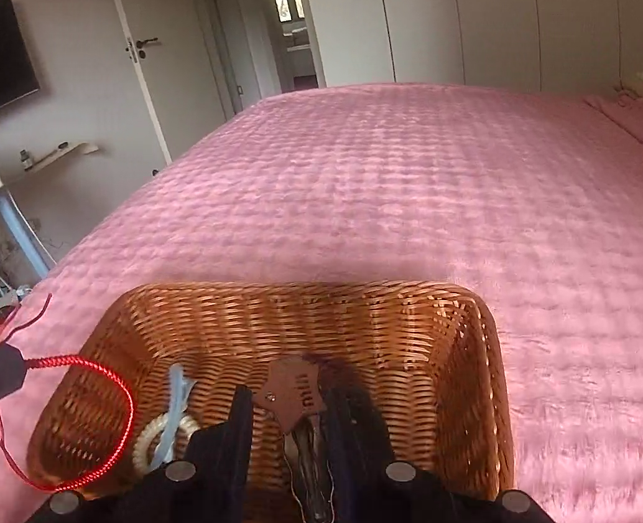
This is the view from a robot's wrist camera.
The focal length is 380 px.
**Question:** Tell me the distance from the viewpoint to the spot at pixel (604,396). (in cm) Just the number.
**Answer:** 21.8

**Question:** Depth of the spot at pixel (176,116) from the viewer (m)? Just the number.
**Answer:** 2.194

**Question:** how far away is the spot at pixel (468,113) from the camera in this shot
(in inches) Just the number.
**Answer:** 31.5

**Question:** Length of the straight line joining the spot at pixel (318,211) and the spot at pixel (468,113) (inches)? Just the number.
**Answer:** 21.6

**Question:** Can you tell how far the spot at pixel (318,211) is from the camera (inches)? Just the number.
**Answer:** 19.0

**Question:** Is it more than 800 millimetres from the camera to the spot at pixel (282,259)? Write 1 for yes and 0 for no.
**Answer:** 0

